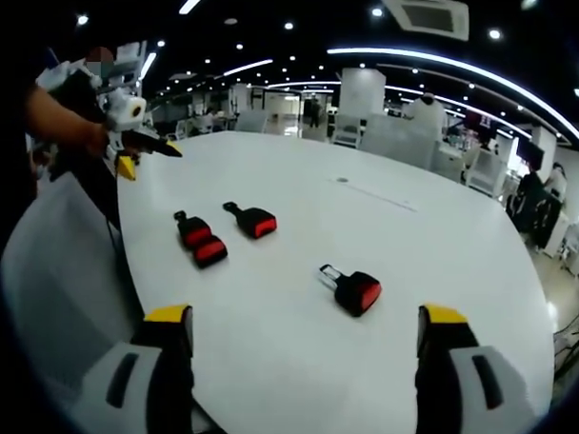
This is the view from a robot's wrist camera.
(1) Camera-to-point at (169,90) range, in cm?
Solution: 454 cm
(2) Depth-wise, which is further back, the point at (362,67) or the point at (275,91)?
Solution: the point at (275,91)
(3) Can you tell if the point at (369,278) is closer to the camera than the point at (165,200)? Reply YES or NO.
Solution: YES
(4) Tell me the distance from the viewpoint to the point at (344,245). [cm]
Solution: 33 cm
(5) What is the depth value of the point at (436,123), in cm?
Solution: 173 cm
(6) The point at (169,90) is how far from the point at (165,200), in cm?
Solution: 662 cm
